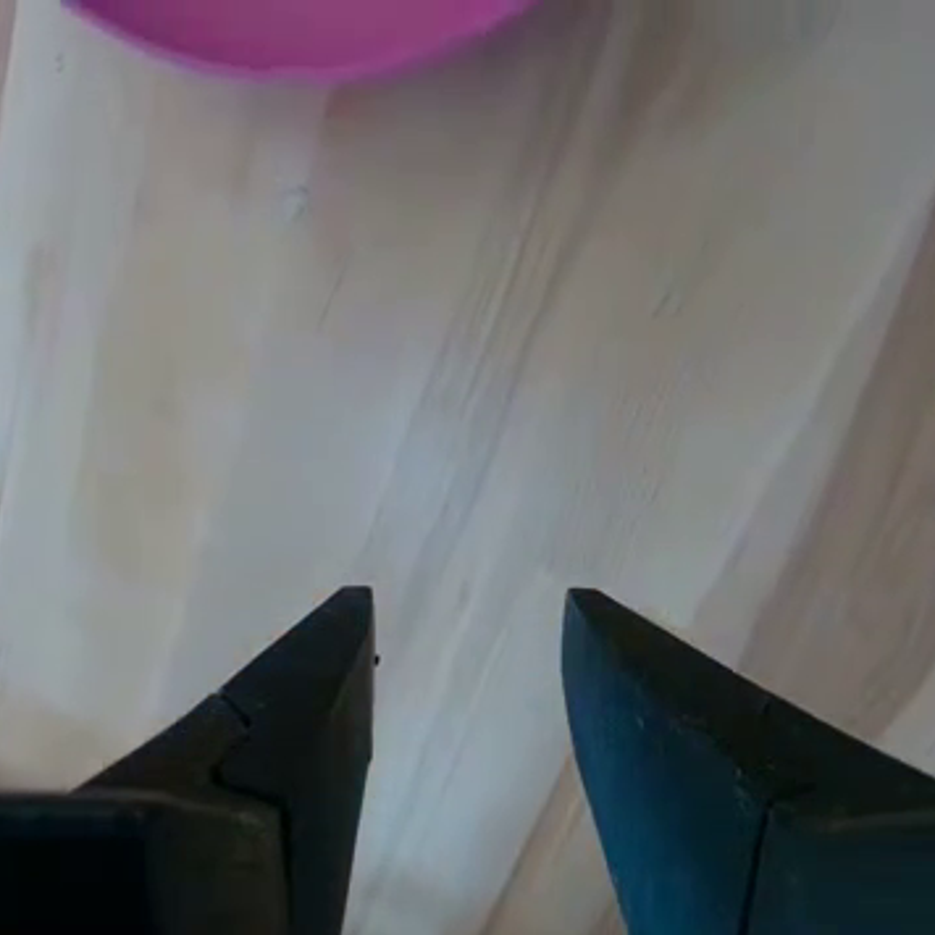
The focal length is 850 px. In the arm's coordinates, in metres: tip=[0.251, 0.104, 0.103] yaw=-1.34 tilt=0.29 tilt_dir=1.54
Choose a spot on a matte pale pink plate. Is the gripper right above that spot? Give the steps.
Matte pale pink plate: pixel (324, 40)
Going straight down, the gripper lands at: (568, 435)
Error right in the picture ≈ -0.054 m
Error up in the picture ≈ 0.090 m
Picture right, in the arm's axes = (cos(yaw), sin(yaw)) = (cos(-1.34), sin(-1.34)) = (0.229, -0.973)
Picture up, in the arm's axes = (-sin(yaw), cos(yaw)) = (0.973, 0.229)
Move = error right × picture right + error up × picture up = -0.054 × (0.229, -0.973) + 0.090 × (0.973, 0.229) = (0.075, 0.073) m
Goal = tip + move = (0.251, 0.104) + (0.075, 0.073) = (0.326, 0.177) m
Length of the move = √(0.075² + 0.073²) = 0.105 m
Lined up (within 0.02 m)? 0.105 ≥ 0.02, so no
